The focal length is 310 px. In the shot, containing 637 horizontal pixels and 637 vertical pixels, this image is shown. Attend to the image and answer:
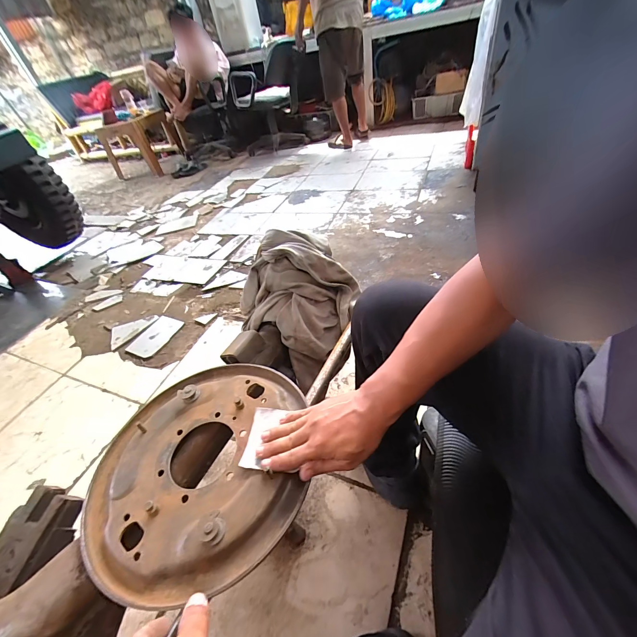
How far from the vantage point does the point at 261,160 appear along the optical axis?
226.3 cm

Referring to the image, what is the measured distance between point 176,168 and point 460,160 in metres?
2.05

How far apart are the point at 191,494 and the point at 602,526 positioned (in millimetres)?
411

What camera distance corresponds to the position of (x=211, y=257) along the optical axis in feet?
4.80

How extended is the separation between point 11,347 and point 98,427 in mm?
631

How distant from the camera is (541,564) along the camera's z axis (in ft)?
0.80

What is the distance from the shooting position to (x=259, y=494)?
0.36m

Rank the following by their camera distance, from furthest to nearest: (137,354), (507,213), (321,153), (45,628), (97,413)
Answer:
1. (321,153)
2. (507,213)
3. (137,354)
4. (97,413)
5. (45,628)

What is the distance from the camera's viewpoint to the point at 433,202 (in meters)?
1.40

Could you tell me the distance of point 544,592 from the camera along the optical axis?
0.23 m

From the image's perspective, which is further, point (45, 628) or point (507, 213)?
point (507, 213)

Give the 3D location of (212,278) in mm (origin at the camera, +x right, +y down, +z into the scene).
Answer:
(-472, -178, 1359)

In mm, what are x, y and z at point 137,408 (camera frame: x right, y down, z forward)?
(-540, 268, 913)

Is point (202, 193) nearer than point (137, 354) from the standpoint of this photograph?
No

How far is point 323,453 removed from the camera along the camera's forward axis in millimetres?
350

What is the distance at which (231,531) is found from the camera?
33.5 centimetres

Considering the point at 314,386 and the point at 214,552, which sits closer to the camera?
the point at 214,552

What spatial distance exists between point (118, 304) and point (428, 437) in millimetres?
1307

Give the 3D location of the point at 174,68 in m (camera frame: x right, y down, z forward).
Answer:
(-0.998, -1.728, 2.118)

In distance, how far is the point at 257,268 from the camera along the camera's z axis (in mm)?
645

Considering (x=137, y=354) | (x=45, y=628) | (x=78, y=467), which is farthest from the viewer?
(x=137, y=354)

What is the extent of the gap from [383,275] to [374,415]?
0.87m

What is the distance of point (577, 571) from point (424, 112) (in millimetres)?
2175
